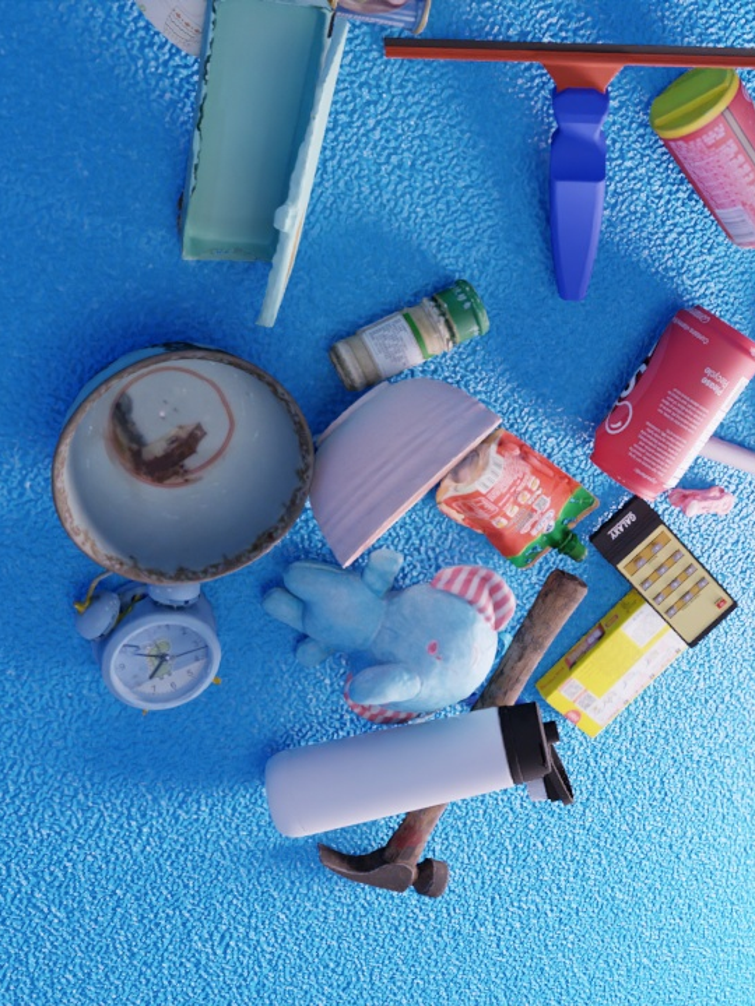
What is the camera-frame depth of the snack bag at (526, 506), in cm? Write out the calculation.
Edge pixels: (461, 462), (585, 555)
Physical size parallel to the image plane ≈ 12.1 cm
Size in pixels = √((585 − 461)² + (555 − 462)²) = 155 px
Focal length ≈ 1280 px
Distance from the camera = focal length × physical size ÷ size in pixels = 1280 × 12.1 ÷ 155 = 99.9 cm
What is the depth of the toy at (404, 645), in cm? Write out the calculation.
Edge pixels: (262, 606), (515, 606)
Physical size parallel to the image plane ≈ 18.8 cm
Size in pixels = 515 − 262 = 253 px
Distance from the camera = focal length × physical size ÷ size in pixels = 1280 × 18.8 ÷ 253 = 95.1 cm
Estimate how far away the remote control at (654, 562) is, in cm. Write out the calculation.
Edge pixels: (612, 515), (714, 627)
Physical size parallel to the image plane ≈ 12.7 cm
Size in pixels = √((714 − 612)² + (627 − 515)²) = 151 px
Distance from the camera = focal length × physical size ÷ size in pixels = 1280 × 12.7 ÷ 151 = 107.7 cm
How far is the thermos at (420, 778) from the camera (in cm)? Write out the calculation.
Edge pixels: (265, 791), (556, 752)
Physical size parallel to the image plane ≈ 23.3 cm
Size in pixels = √((556 − 265)² + (791 − 752)²) = 294 px
Distance from the camera = focal length × physical size ÷ size in pixels = 1280 × 23.3 ÷ 294 = 101.4 cm
